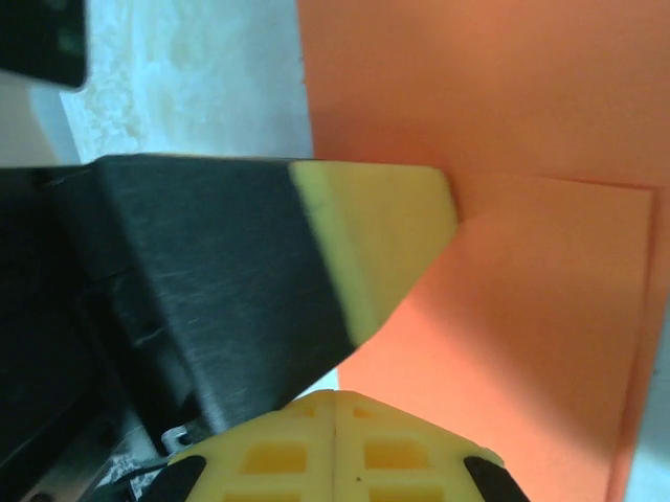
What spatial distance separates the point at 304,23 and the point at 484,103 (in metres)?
0.06

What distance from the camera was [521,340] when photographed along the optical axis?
3.55 inches

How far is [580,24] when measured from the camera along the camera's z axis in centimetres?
6.5

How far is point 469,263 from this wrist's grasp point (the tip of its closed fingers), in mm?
45

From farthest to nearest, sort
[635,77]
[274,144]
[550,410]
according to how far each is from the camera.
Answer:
[274,144] > [550,410] > [635,77]

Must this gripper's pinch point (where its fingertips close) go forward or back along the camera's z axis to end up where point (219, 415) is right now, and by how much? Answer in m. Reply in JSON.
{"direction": "back", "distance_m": 0.027}

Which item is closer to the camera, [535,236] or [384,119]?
[535,236]

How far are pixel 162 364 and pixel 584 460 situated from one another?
3.47 inches

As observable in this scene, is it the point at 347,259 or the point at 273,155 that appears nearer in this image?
the point at 347,259

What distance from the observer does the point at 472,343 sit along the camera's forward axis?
102 mm

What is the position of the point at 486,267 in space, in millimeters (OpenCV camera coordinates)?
(34, 3, 92)

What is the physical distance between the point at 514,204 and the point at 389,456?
0.176ft

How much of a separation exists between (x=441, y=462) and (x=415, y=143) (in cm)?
6.8

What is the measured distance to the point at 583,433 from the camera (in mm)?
85

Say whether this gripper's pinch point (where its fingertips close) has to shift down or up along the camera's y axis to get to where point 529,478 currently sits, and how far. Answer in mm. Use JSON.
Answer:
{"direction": "down", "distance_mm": 19}

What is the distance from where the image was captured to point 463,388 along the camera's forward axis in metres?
0.11

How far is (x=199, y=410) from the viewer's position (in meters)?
0.07

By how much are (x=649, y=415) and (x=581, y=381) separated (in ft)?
0.04

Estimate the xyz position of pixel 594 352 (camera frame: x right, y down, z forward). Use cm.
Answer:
(5.0, 1.9, 7.9)

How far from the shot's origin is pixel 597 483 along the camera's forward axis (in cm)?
8.6

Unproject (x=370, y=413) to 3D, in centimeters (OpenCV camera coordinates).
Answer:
(0.7, 3.0, 7.8)

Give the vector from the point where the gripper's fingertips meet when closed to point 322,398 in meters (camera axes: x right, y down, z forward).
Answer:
(-0.003, -0.006, -0.009)

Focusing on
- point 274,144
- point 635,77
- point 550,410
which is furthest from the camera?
point 274,144

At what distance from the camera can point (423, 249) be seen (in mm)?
84

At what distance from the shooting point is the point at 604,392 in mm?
79

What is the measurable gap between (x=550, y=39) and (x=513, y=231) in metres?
0.04
